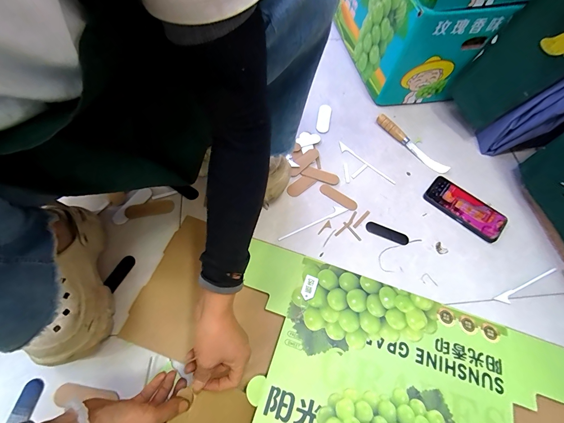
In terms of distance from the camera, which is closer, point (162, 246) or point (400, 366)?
point (400, 366)

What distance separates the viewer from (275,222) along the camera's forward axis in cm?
58.7

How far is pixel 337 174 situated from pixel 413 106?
1.040 ft

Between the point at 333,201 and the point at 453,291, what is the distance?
11.12 inches

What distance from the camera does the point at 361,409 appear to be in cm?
43.3

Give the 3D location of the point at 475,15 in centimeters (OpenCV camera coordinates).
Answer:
(38.3, -38.7, 57.3)

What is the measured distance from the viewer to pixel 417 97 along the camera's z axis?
0.749 m

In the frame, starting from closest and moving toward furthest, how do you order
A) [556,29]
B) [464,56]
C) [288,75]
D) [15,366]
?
[288,75], [15,366], [556,29], [464,56]

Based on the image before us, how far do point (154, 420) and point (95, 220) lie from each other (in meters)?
0.371

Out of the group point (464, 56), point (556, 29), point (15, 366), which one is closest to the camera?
point (15, 366)

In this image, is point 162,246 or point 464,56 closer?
point 162,246

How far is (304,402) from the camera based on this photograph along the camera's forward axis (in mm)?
431

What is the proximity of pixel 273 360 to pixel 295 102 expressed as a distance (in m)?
0.390

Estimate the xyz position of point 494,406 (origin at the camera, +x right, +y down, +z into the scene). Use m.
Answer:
(0.331, 0.303, 0.451)

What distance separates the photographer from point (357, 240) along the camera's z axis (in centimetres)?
58.3

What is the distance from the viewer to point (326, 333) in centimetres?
48.5

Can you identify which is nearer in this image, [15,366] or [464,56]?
[15,366]

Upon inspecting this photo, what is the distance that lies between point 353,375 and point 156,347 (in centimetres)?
32.0

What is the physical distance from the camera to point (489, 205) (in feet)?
2.055

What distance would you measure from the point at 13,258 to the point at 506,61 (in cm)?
89.6

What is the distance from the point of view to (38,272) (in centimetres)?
33.7

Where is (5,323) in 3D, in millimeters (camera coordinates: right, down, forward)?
(-265, 108, 279)

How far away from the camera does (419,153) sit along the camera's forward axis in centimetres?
68.7
